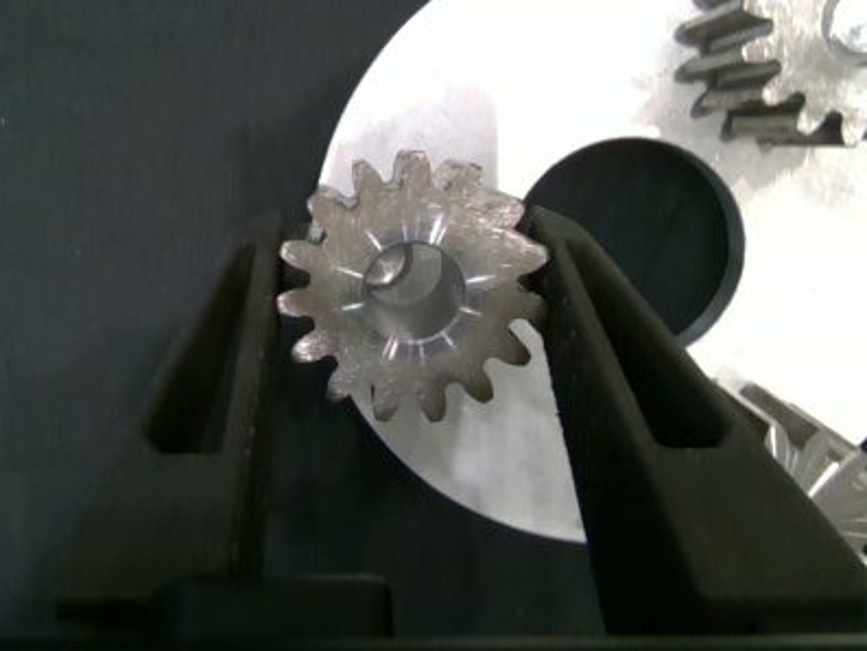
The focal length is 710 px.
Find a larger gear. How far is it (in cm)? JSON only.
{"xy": [844, 7], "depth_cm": 12.1}
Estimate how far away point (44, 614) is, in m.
0.193
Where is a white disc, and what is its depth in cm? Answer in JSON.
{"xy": [525, 70], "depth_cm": 15.1}
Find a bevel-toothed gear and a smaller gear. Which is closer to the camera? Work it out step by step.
Bevel-toothed gear: pixel (418, 256), depth ≈ 11.1 cm
Smaller gear: pixel (820, 459), depth ≈ 13.2 cm
Compare the depths: 11.1 < 13.2
Closer to the camera: bevel-toothed gear
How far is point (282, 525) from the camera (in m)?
0.181
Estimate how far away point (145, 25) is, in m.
0.164
